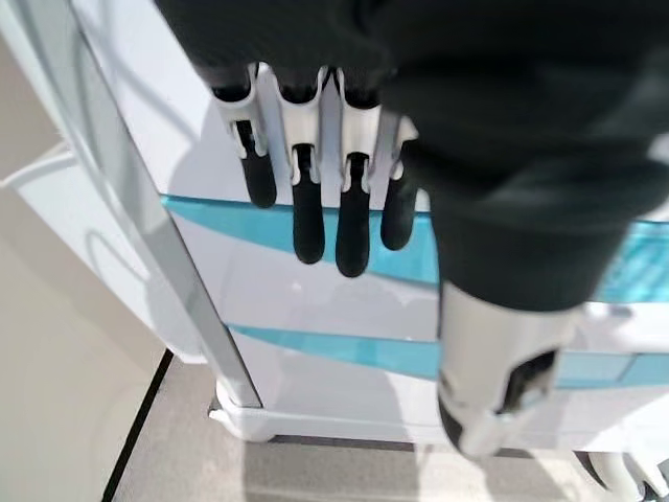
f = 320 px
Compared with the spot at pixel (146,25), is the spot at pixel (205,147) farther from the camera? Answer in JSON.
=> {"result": true}
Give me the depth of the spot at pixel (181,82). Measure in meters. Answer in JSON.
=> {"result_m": 0.098}
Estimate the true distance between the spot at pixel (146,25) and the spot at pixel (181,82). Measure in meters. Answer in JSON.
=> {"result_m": 0.015}
